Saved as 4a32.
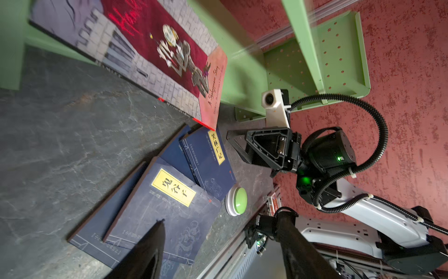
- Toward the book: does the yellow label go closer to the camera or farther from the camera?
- closer
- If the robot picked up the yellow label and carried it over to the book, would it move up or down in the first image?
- up
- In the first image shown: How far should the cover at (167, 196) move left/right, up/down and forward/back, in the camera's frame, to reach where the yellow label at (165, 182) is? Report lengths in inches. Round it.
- left by 0 inches / up by 1 inch / back by 0 inches
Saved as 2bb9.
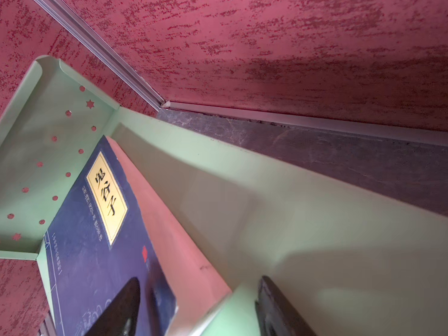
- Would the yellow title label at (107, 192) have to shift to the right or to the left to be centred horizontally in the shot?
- right
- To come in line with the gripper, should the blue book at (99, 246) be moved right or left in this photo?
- right
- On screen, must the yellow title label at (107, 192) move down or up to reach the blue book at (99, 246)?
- down
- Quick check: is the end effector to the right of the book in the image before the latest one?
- yes
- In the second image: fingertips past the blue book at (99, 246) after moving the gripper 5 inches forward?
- yes
